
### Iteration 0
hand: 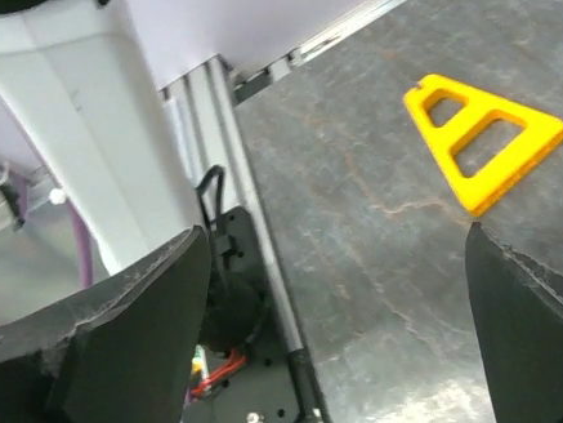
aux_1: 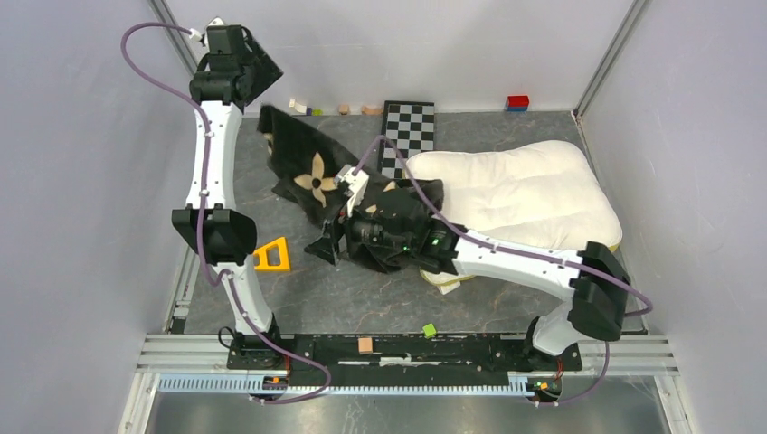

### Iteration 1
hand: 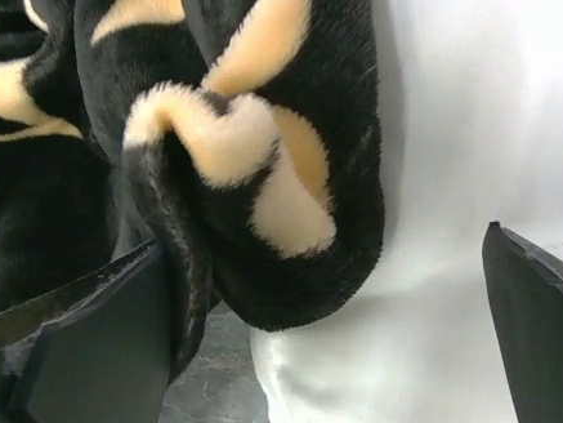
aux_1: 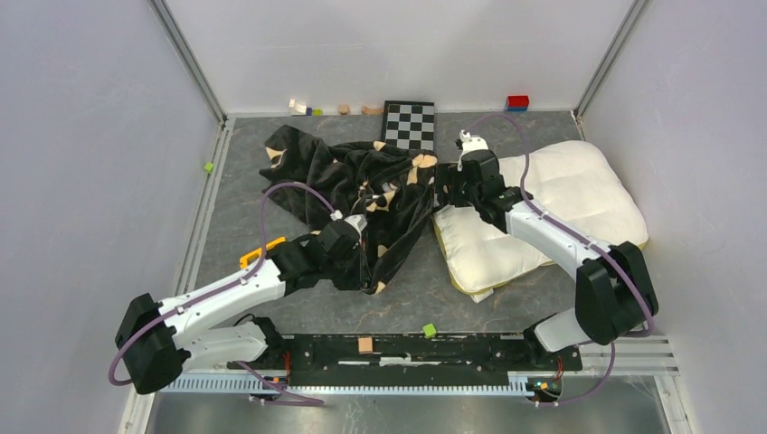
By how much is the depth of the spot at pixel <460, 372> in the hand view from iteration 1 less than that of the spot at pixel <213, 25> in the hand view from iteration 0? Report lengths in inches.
17.8 inches
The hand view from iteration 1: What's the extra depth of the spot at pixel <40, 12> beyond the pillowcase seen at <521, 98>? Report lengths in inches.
roughly 2.9 inches
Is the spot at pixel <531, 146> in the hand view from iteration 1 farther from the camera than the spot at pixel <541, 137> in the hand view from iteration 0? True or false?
false
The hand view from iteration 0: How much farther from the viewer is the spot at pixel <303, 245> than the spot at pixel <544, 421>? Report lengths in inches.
roughly 15.4 inches
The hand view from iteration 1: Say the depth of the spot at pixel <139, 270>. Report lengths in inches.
roughly 4.7 inches
